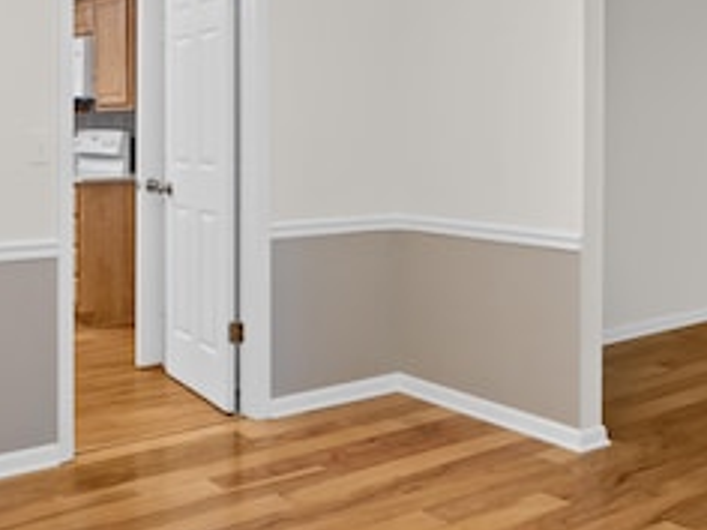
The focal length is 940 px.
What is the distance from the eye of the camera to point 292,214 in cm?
420

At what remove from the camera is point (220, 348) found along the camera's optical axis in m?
4.30

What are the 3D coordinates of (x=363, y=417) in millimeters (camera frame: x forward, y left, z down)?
(4240, -40, 644)

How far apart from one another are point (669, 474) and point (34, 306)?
2.42 m

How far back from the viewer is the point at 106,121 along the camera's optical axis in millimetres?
6776

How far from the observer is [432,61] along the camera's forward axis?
431cm

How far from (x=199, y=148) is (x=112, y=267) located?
6.23 feet

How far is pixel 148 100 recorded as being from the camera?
481 centimetres

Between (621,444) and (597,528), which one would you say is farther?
(621,444)

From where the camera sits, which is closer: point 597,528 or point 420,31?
point 597,528

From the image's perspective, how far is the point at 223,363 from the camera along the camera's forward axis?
14.1 feet

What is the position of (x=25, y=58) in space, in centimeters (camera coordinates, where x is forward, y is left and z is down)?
(336, 121, -77)

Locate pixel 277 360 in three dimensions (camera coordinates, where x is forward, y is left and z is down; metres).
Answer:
(4.24, 0.34, 0.40)

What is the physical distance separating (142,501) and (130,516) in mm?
124

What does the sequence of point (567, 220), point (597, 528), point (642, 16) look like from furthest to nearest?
point (642, 16), point (567, 220), point (597, 528)

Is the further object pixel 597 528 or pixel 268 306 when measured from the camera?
pixel 268 306

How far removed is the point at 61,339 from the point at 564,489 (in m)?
1.92

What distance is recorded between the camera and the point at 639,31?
220 inches

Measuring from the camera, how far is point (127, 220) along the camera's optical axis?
5.90m

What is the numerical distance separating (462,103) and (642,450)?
1612 millimetres

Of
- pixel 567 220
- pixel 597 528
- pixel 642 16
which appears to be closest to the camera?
pixel 597 528

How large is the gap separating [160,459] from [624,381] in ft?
7.87

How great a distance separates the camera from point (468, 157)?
420cm
